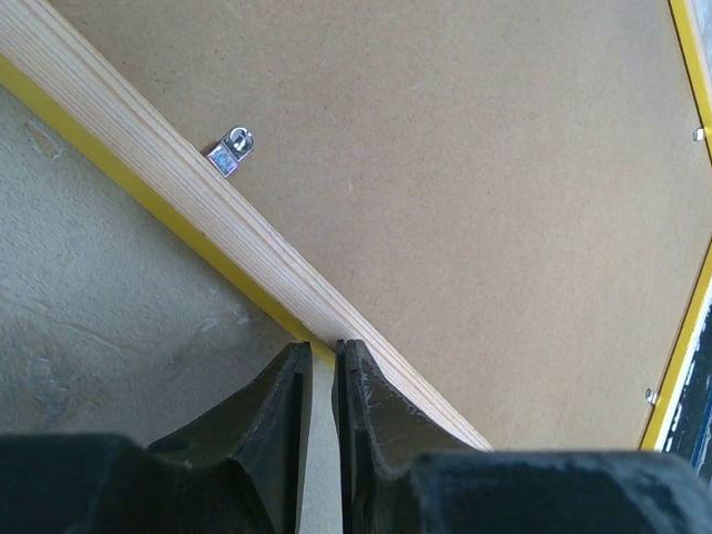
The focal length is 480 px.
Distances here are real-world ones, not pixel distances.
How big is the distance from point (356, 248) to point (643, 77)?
0.804ft

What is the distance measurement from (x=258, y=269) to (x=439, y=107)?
100 millimetres

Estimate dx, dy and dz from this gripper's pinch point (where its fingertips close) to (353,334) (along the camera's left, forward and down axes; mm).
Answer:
(-8, 5, -5)

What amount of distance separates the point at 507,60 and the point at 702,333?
34.5cm

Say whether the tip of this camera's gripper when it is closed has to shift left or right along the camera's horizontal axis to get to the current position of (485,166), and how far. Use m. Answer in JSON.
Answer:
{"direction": "right", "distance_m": 0.064}

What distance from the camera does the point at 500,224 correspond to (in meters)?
0.21

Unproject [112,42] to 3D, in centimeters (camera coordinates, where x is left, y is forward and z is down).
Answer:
(5.7, 11.1, -5.2)

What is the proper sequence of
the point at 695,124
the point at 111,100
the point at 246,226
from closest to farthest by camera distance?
1. the point at 111,100
2. the point at 246,226
3. the point at 695,124

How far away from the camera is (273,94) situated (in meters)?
0.14

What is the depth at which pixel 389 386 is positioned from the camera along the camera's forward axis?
0.10 metres

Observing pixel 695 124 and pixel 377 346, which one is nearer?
pixel 377 346

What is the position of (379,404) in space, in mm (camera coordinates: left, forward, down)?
(-5, 92, 26)

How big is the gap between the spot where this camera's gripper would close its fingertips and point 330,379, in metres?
0.02

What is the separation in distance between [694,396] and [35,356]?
0.49 m

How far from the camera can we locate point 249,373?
149 mm

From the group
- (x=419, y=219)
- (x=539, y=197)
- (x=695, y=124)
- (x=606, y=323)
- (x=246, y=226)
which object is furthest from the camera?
(x=695, y=124)

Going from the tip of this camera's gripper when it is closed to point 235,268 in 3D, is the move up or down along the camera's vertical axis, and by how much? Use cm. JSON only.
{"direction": "up", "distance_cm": 2.6}

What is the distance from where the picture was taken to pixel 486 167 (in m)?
0.20

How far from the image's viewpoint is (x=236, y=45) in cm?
12.9

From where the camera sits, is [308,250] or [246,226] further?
[308,250]

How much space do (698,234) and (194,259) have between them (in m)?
0.39

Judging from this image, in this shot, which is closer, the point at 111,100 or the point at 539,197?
the point at 111,100

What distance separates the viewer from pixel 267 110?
0.14m

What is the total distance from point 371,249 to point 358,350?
4.6 centimetres

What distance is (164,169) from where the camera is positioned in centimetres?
11.1

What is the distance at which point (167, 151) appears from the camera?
11.1 cm

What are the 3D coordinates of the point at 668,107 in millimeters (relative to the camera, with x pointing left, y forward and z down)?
(-208, 318, -106)
